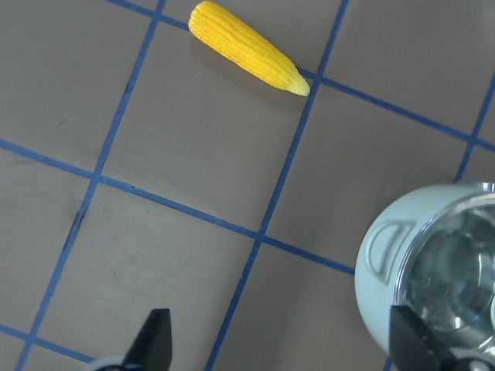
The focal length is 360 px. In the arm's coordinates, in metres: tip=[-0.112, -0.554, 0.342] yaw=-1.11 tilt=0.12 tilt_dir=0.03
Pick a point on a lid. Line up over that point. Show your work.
Lid: pixel (445, 281)
Spot straight below the gripper: (246, 229)
Gap right in the picture ≈ 0.269 m
Gap up in the picture ≈ -0.071 m
Picture right, in the arm's axes = (cos(yaw), sin(yaw)) = (cos(-1.11), sin(-1.11)) = (0.445, -0.896)
Picture up, in the arm's axes = (-sin(yaw), cos(yaw)) = (0.896, 0.445)
Move = gap right × picture right + gap up × picture up = 0.269 × (0.445, -0.896) + (-0.071) × (0.896, 0.445) = (0.056, -0.273) m
New position = tip + move = (-0.112, -0.554) + (0.056, -0.273) = (-0.056, -0.827) m
Length of the move = √(0.056² + (-0.273)²) = 0.279 m
Lined up before the move (within 0.02 m)? 0.279 ≥ 0.02, so no
